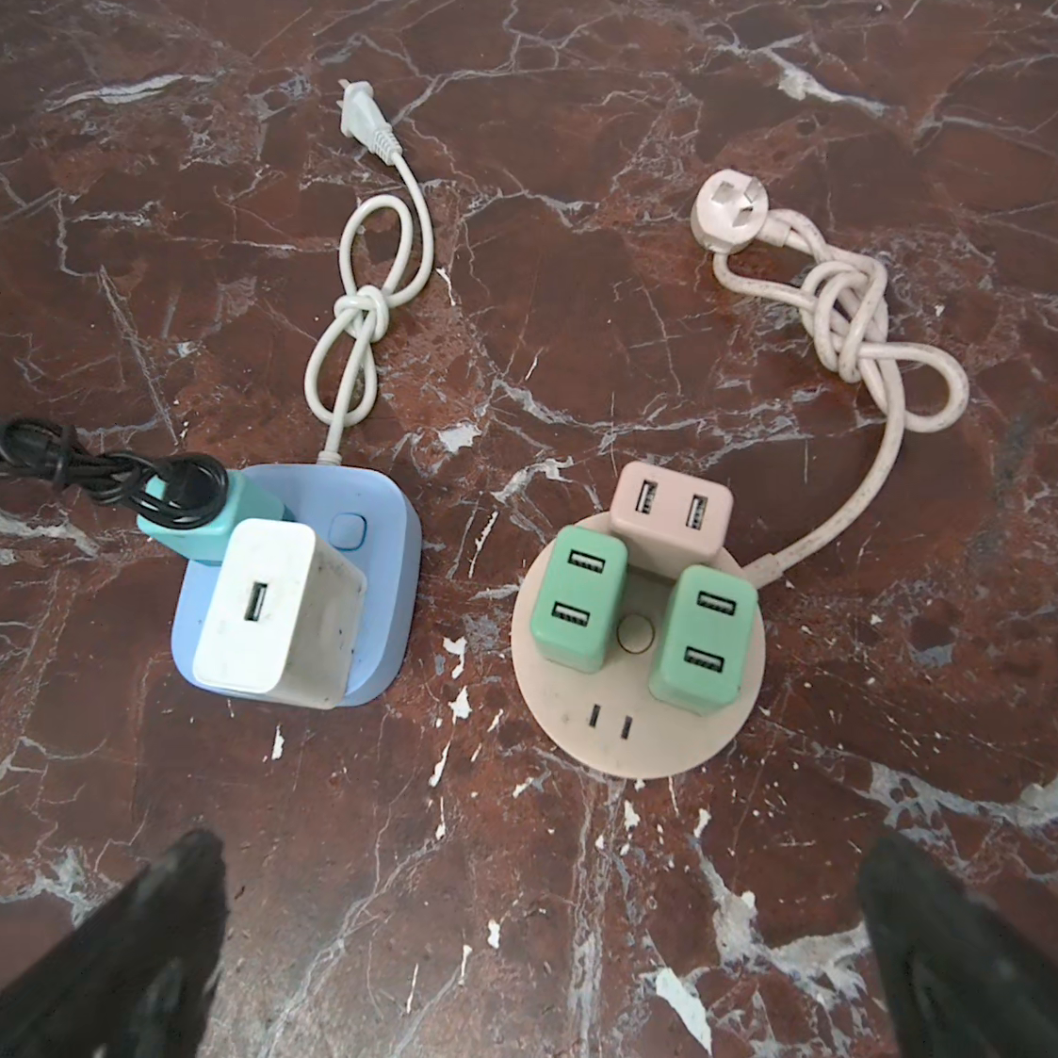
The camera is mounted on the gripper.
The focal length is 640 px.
Would you say the white plug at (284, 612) is wider than 0.039m? Answer yes or no.

yes

Should the white plug be moved right or left so that it lands in the horizontal middle of the photo?

right

